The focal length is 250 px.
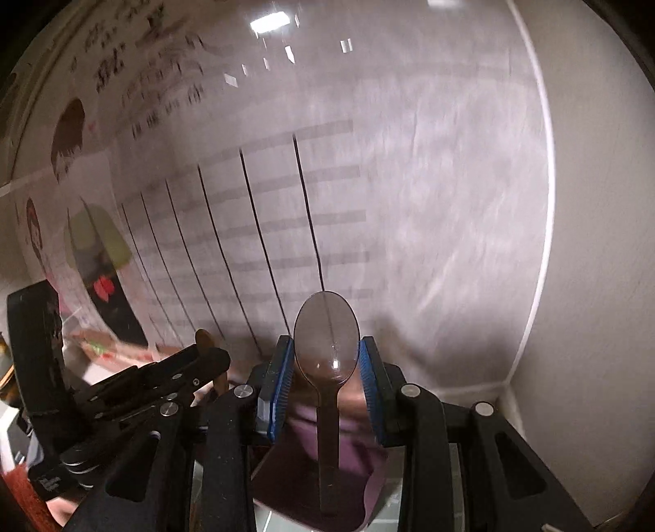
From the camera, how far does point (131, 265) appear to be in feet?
0.760

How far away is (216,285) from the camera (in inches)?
8.48

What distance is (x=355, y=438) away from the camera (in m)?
0.161

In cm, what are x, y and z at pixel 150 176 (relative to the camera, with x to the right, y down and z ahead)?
(-15.9, -9.2, 17.4)

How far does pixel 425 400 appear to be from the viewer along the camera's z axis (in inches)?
2.72

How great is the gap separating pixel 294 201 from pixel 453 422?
15.6cm

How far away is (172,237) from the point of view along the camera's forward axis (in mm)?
201

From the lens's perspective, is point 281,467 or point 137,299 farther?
point 137,299

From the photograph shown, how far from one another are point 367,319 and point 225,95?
0.676 ft

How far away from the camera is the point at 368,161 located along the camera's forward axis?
145mm

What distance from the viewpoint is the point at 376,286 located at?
186mm

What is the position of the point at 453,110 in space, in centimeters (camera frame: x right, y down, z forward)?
(7.9, -10.5, 11.6)

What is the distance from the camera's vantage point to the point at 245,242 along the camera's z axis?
0.189 metres

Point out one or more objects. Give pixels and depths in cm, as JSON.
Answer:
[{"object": "purple holder", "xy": [369, 483], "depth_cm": 12.6}, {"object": "tiled wall", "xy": [369, 205], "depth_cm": 15.9}]

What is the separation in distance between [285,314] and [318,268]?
0.056 metres

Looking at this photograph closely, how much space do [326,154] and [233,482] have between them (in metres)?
0.166

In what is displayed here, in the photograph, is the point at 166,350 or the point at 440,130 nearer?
the point at 440,130

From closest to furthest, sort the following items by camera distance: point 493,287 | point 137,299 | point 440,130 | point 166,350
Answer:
point 440,130
point 493,287
point 137,299
point 166,350
